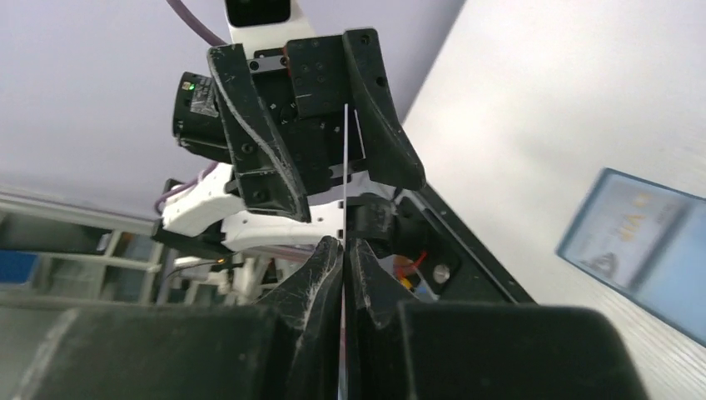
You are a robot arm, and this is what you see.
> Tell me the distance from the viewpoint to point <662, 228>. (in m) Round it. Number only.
0.30
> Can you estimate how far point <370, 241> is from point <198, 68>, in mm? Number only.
438
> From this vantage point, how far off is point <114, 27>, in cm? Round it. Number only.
58
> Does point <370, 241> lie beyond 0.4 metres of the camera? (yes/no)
Yes
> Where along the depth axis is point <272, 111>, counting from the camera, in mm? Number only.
236
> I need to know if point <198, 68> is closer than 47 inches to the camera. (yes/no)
Yes
